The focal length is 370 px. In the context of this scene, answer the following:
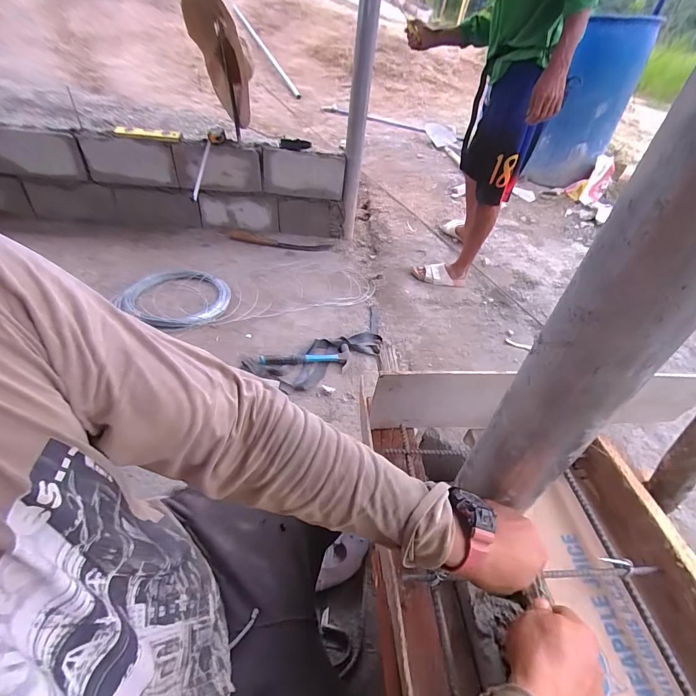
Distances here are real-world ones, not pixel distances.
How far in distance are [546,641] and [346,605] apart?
0.547m

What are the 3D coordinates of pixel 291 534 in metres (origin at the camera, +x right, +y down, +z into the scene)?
(-0.085, 0.280, 0.553)

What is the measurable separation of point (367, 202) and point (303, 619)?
6.203 ft

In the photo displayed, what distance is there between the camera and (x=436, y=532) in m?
0.337

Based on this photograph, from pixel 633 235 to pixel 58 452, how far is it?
0.383 meters

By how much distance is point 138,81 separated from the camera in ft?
6.196

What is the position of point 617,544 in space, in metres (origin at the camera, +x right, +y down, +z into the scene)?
(0.383, 0.280, 0.522)

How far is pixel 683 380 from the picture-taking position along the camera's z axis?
23.08 inches

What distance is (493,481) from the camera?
1.331ft

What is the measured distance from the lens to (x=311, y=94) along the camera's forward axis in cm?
228.8

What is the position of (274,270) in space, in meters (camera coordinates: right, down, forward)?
(-0.306, -0.325, 1.541)

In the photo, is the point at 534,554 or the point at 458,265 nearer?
the point at 534,554

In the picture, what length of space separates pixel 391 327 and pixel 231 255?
28.66 inches

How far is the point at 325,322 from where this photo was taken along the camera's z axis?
1387 mm

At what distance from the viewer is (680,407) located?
0.638 m

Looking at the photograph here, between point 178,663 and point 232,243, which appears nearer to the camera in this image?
point 178,663

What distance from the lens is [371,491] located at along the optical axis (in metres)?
0.352

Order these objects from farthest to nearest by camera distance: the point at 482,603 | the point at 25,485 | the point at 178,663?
the point at 482,603 → the point at 178,663 → the point at 25,485

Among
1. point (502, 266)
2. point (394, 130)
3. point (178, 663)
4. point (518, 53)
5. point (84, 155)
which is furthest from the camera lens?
point (394, 130)

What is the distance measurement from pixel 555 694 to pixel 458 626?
14.6 cm

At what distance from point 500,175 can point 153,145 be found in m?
1.251

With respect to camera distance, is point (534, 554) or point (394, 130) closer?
point (534, 554)

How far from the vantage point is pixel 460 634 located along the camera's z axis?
42.3 centimetres
